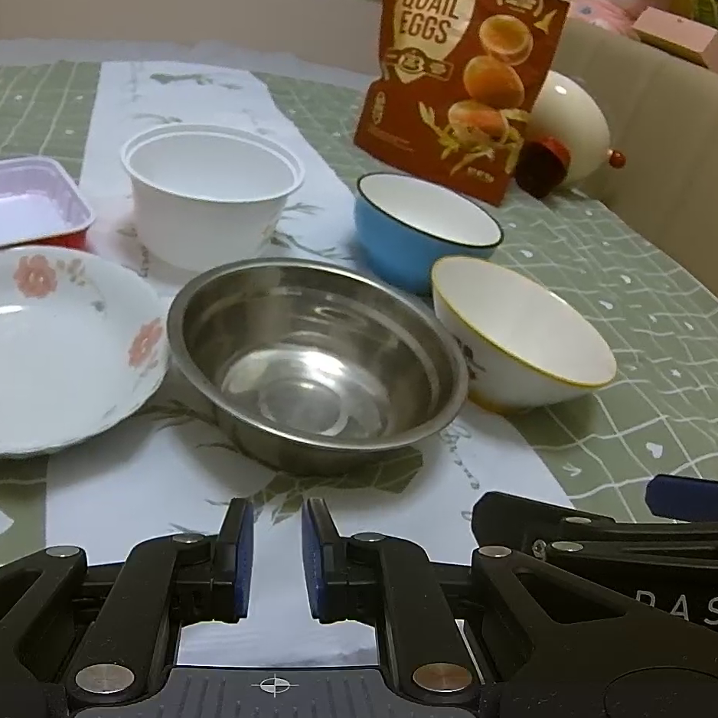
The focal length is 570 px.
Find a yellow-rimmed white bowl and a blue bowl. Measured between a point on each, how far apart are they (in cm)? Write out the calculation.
Yellow-rimmed white bowl: at (540, 336), depth ≈ 40.9 cm
Blue bowl: at (405, 236), depth ≈ 43.9 cm
Difference across the image ≈ 13.0 cm
Depth difference = 43.9 - 40.9 = 3.0 cm
Straight-line distance = √(difference across the image² + depth difference²) = √(13.0² + 3.0²) = 13.3 cm
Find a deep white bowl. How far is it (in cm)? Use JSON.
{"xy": [230, 181], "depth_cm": 49.0}
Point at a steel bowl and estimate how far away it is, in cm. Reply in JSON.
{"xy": [319, 367], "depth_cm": 37.3}
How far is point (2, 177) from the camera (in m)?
0.478
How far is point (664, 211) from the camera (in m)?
0.735
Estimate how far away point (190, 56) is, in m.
1.111
